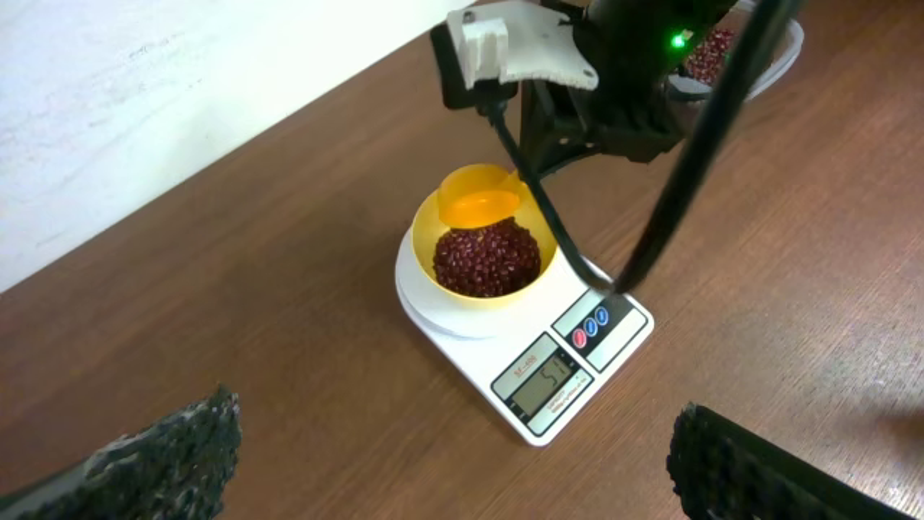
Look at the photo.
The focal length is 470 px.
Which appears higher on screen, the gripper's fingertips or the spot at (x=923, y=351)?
the spot at (x=923, y=351)

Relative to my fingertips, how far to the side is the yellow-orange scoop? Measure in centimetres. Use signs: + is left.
-1.3

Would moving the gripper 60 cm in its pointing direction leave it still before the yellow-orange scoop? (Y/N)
N

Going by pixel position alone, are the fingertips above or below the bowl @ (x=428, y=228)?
below

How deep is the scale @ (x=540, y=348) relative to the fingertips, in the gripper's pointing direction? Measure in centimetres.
24.9

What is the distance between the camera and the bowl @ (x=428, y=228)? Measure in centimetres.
40.5

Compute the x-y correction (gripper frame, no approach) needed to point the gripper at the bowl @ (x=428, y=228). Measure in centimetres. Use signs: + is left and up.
[3.1, -8.1]

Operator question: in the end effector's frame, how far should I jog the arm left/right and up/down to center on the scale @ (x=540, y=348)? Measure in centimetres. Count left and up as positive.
[-6.4, -16.6]

